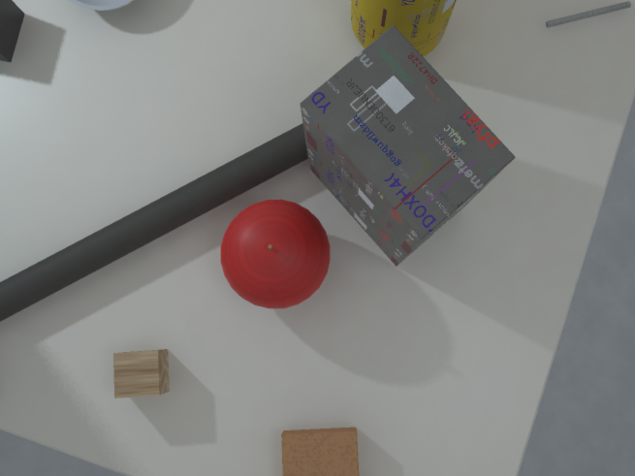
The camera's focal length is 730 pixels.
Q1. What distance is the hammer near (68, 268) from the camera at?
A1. 51.0 centimetres, roughly.

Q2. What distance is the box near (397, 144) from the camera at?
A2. 38.0 centimetres, roughly.

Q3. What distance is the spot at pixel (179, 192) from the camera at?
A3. 51.6 centimetres, roughly.

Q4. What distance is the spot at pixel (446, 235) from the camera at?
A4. 53.2 centimetres, roughly.

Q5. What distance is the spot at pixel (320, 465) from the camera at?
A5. 49.1 centimetres, roughly.

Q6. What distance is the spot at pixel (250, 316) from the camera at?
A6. 52.7 centimetres, roughly.

